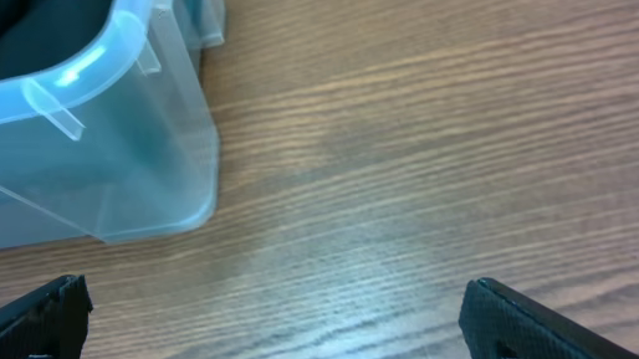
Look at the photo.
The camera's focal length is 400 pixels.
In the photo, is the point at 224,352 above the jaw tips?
No.
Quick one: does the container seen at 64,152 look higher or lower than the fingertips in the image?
In the image, the container seen at 64,152 appears higher than the fingertips.
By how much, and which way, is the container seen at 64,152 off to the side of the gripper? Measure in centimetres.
8.4 centimetres left, roughly.
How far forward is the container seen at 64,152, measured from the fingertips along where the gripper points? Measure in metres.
The container seen at 64,152 is 0.073 metres ahead.
